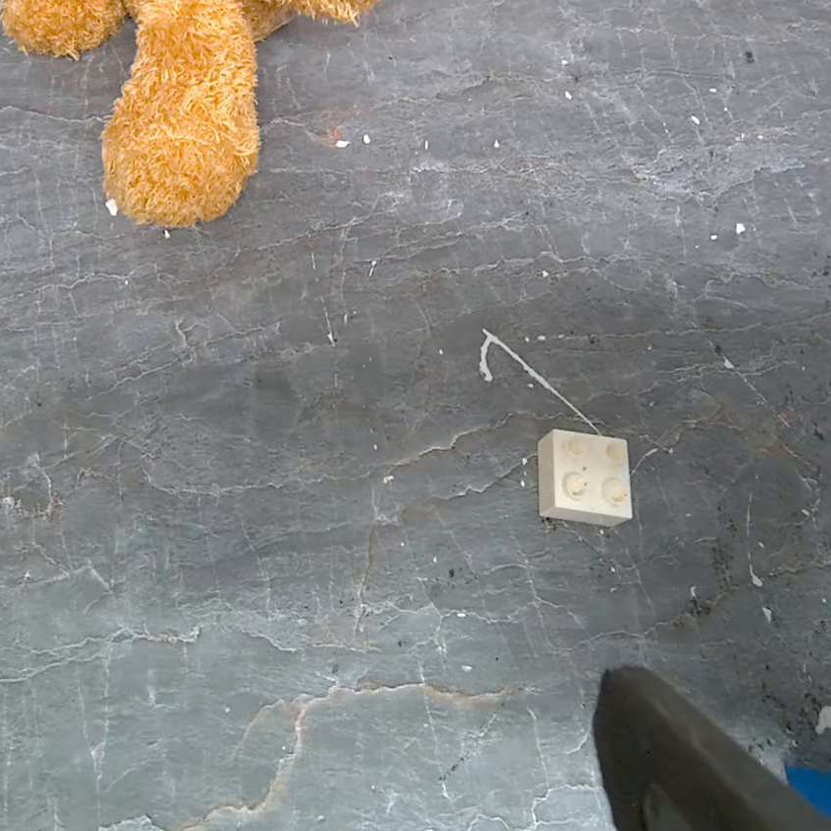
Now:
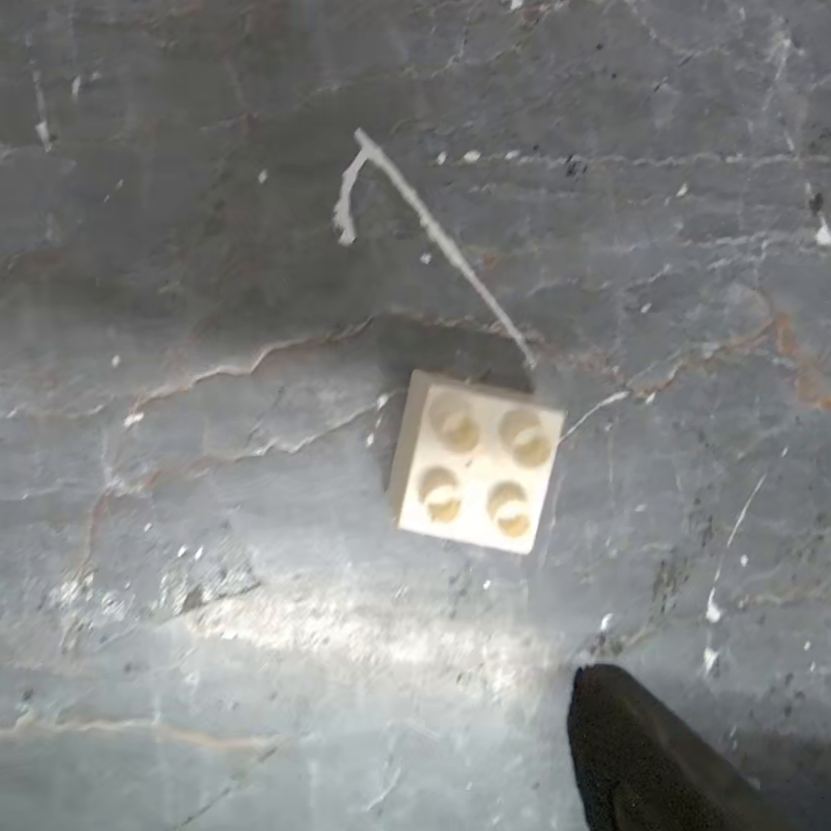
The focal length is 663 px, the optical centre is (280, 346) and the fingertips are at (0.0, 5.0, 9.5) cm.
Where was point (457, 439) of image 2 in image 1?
[580, 453]
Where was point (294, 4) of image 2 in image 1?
[444, 279]
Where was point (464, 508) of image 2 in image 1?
[590, 493]
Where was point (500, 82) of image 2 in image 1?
[547, 305]
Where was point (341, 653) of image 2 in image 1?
[535, 624]
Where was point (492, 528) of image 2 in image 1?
[608, 501]
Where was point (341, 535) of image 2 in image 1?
[518, 542]
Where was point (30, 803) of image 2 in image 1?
[340, 761]
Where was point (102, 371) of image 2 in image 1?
[368, 453]
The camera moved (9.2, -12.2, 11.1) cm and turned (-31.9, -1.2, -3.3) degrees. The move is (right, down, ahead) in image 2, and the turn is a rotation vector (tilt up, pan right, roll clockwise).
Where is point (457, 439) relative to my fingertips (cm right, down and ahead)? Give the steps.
Match in image 1: (580, 453)
Lens distortion: small
With the camera's turn undone = (580, 453) rotated by (31.9, 1.2, 3.3) degrees = (621, 87)
Parallax in y = 87 - 439 = -352 px
Pixels from centre = 87 - 346 = -259 px
Depth = (focal length * move down - pixels from centre * move ahead) / parallax = (663 * (-12.2) - (-259) * 11.1) / (-352) = (-8088.6 - (-2874.9)) / (-352) = -5213.7 / (-352) = 14.8 cm
Right of the camera: about 3.9 cm
Down from the camera: about 1.9 cm
Offset = (right, down, depth) - fingertips = (3.9, 1.9, 14.8) - (0.0, 5.0, 9.5) = (3.9, -3.1, 5.3) cm
Between the fingers? no
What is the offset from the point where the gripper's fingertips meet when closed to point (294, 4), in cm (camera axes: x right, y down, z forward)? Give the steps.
Match in image 1: (444, 279)
Lens distortion: small
With the camera's turn undone = (444, 279) rotated by (31.9, 1.2, 3.3) degrees = (520, -153)
Parallax in x = 520 - 294 = 226 px
Pixels from centre = 520 - 280 = 240 px
Depth = (focal length * move right - pixels from centre * move ahead) / parallax = (663 * 9.2 - 240 * 11.1) / 226 = (6099.6 - 2664) / 226 = 3435.6 / 226 = 15.2 cm
Right of the camera: about 0.3 cm
Down from the camera: about -7.3 cm
Offset = (right, down, depth) - fingertips = (0.3, -7.3, 15.2) - (0.0, 5.0, 9.5) = (0.3, -12.3, 5.7) cm
Between the fingers? no
